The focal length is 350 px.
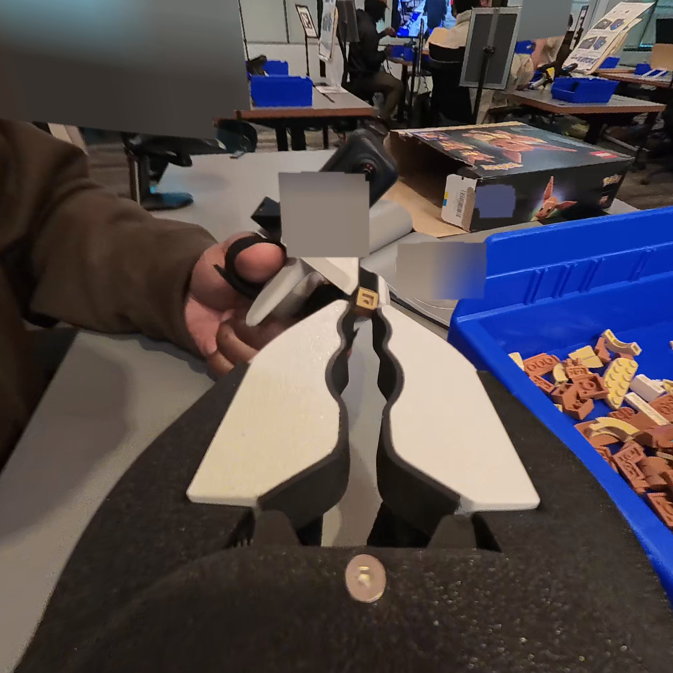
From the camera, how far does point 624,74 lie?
11.156 ft

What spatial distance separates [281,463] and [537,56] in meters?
3.521

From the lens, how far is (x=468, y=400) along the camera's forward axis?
83 millimetres

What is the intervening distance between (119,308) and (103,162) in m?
3.846

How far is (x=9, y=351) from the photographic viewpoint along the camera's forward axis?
10.81 inches

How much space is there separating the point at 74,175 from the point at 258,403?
1.267 feet

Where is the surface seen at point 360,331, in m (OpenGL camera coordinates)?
(0.024, 0.005, -0.329)

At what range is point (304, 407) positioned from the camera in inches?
3.28

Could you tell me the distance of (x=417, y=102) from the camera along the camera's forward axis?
364.4 centimetres

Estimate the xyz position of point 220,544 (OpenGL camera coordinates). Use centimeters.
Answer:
(-1.8, -3.3, -5.9)

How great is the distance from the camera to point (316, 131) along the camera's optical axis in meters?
3.785

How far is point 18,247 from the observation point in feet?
1.083

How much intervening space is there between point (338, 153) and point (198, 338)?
16.7cm

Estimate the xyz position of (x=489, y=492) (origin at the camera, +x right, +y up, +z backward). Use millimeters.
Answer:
(29, -29, -64)

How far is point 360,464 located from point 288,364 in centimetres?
15.5

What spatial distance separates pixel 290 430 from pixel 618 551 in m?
0.062

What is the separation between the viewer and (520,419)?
3.06 inches

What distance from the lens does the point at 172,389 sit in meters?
0.284
